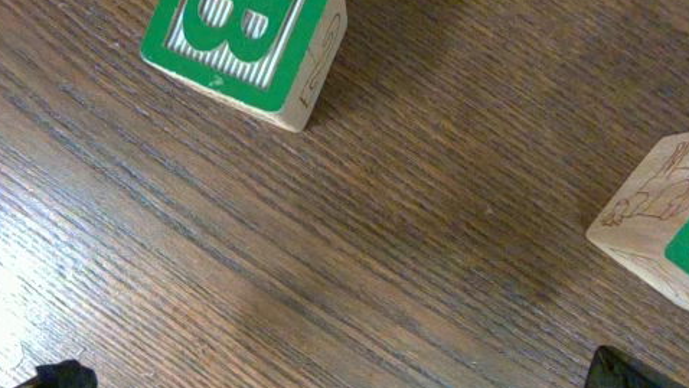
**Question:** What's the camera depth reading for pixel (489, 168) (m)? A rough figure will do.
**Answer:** 0.12 m

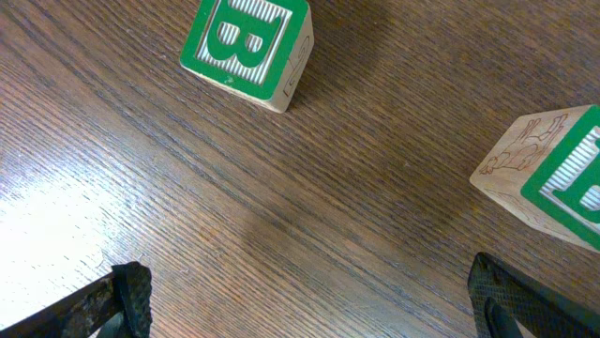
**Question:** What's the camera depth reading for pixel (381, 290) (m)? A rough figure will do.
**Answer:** 0.12 m

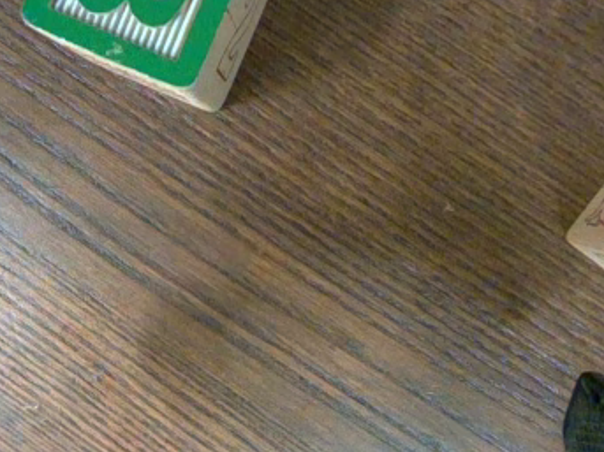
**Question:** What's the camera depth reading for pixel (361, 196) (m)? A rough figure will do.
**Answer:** 0.12 m

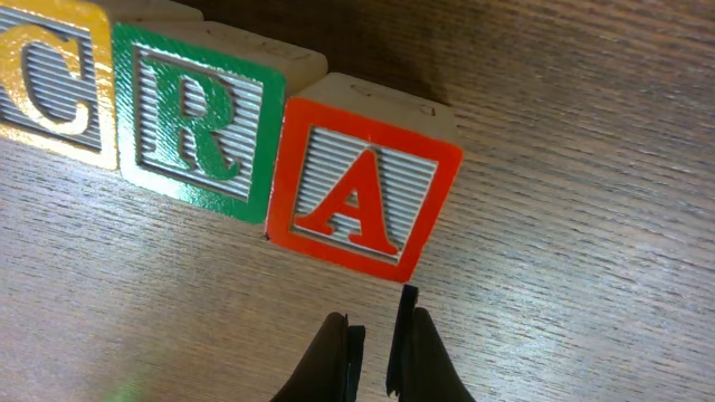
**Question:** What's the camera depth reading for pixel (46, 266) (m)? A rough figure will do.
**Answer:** 0.13 m

